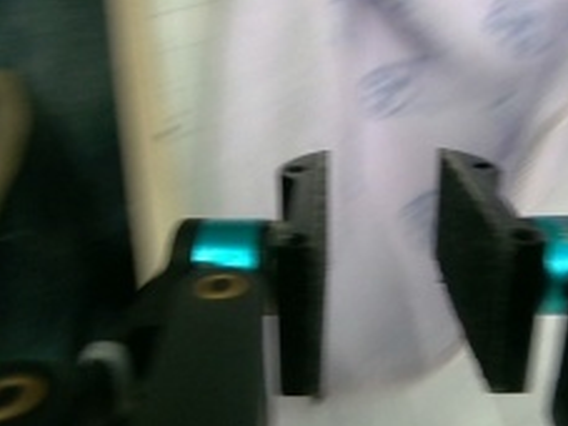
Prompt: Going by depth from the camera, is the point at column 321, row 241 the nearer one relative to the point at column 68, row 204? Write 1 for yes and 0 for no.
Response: 1

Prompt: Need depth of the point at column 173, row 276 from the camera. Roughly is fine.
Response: 8 cm

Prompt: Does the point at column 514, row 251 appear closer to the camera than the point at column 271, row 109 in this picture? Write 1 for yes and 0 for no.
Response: 1

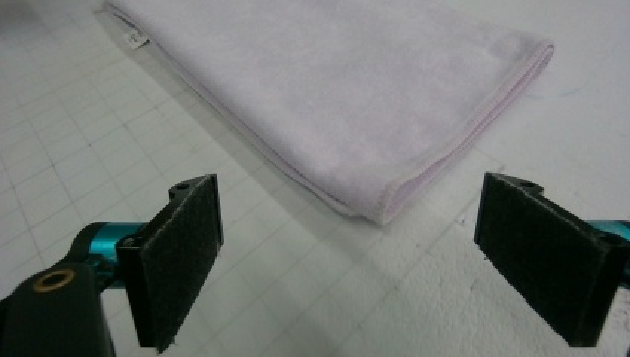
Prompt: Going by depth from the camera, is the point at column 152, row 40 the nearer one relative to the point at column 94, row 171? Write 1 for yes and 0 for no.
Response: 0

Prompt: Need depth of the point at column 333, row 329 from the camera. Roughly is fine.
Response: 13 cm

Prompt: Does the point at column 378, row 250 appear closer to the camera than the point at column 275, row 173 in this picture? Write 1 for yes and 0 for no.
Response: 1

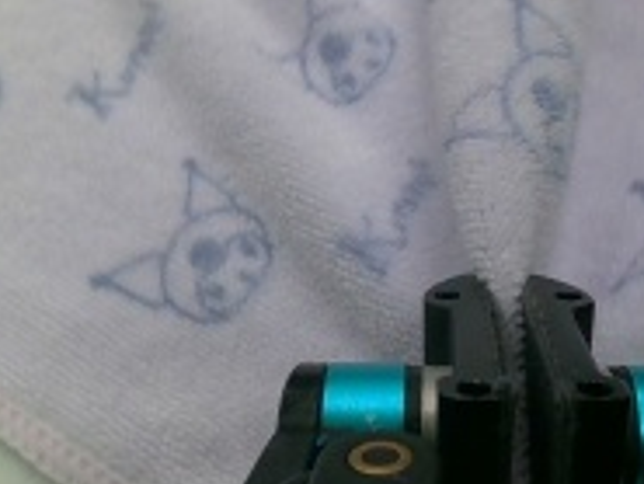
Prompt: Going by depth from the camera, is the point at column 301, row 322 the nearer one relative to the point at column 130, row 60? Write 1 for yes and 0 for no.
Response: 1

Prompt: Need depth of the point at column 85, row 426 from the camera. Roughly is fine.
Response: 10 cm

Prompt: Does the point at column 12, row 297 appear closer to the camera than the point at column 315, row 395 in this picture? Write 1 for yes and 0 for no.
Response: 0

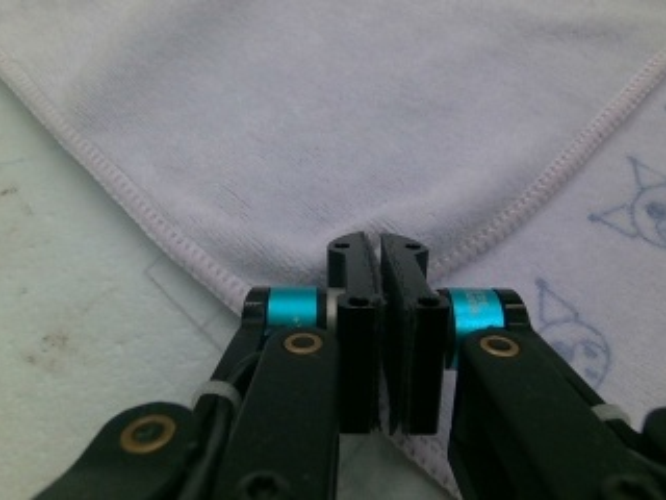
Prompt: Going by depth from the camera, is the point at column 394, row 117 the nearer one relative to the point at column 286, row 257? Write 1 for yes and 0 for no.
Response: 0

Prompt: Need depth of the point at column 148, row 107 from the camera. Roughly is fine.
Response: 14 cm

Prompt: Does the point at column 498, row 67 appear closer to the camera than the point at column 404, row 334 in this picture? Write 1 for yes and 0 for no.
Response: 0

